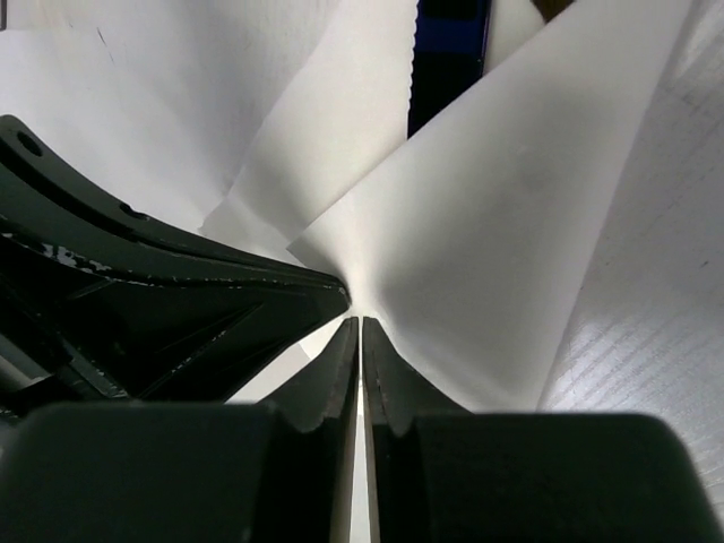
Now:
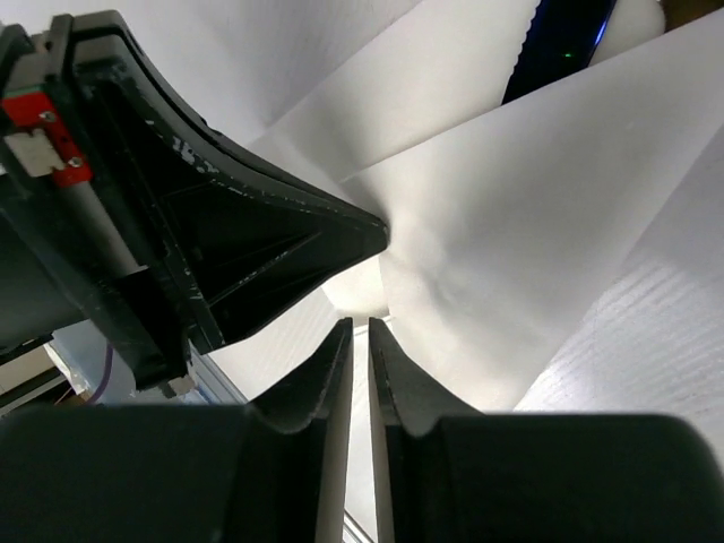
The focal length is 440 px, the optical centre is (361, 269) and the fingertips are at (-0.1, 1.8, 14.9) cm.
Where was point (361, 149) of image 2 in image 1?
[302, 207]
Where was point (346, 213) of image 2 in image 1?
[289, 280]
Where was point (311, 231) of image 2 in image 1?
[250, 305]
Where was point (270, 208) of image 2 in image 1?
[192, 291]
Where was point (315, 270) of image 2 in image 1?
[268, 343]
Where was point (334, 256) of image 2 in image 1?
[287, 325]
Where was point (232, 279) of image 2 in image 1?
[164, 370]
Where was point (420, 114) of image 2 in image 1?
[341, 164]
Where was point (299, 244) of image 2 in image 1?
[239, 321]
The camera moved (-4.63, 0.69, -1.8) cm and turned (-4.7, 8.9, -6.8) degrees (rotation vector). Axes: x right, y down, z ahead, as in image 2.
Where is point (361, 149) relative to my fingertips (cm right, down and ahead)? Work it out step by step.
In image 1: (302, 207)
Lens distortion: small
Without the rotation = (302, 207) rotated by (4.7, -8.9, 6.8) degrees = (239, 156)
Disparity in x = 239 − 361 = -122 px
Pixels from centre = 239 − 361 = -122 px
Depth = (focal length × move right − pixels from centre × move ahead) ÷ disparity = (440 × (-4.63) − (-122) × (-1.8)) ÷ (-122) = (-2037.2 − 219.6) ÷ (-122) = -2256.8 ÷ (-122) = 18.5 cm
Right of the camera = (x − centre x) × depth ÷ focal length = (361 − 361) × 18.5 ÷ 440 = 0.0 cm
Down from the camera = (y − centre y) × depth ÷ focal length = (149 − 269) × 18.5 ÷ 440 = -5.0 cm
Offset = (right, down, depth) − fingertips = (0.0, -5.0, 18.5) − (-0.1, 1.8, 14.9) = (0.1, -6.8, 3.6) cm
Would the fingertips close on that exact spot? no
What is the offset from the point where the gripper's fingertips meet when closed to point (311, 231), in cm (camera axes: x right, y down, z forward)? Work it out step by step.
In image 1: (250, 305)
Lens distortion: small
Without the rotation = (250, 305) rotated by (4.7, -8.9, 6.8) degrees = (173, 252)
Disparity in x = 173 − 311 = -138 px
Pixels from centre = 173 − 361 = -188 px
Depth = (focal length × move right − pixels from centre × move ahead) ÷ disparity = (440 × (-4.63) − (-188) × (-1.8)) ÷ (-138) = (-2037.2 − 338.4) ÷ (-138) = -2375.6 ÷ (-138) = 17.2 cm
Right of the camera = (x − centre x) × depth ÷ focal length = (311 − 361) × 17.2 ÷ 440 = -2.0 cm
Down from the camera = (y − centre y) × depth ÷ focal length = (231 − 269) × 17.2 ÷ 440 = -1.5 cm
Offset = (right, down, depth) − fingertips = (-2.0, -1.5, 17.2) − (-0.1, 1.8, 14.9) = (-1.9, -3.3, 2.3) cm
Would the fingertips close on that exact spot? no
